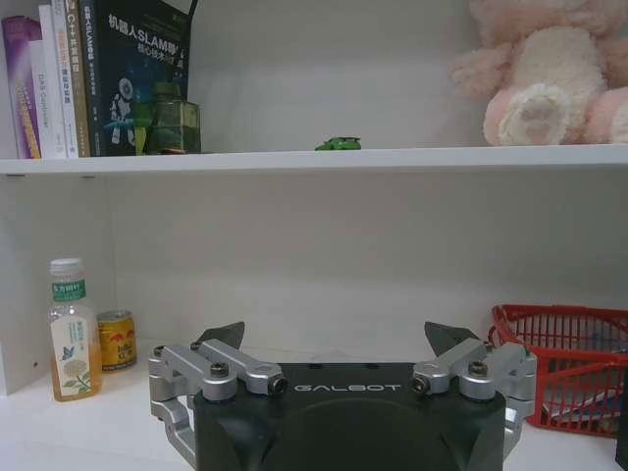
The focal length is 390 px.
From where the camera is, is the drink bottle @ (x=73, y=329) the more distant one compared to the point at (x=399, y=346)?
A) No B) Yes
A

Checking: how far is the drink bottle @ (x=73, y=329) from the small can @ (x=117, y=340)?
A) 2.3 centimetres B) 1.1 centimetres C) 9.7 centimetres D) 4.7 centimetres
C

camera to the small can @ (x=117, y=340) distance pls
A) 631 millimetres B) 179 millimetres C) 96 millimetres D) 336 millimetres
A

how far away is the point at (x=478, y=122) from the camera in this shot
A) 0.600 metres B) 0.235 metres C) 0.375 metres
A

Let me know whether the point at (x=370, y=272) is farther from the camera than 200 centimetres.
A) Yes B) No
B

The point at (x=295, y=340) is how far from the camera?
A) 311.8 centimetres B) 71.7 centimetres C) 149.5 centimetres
B

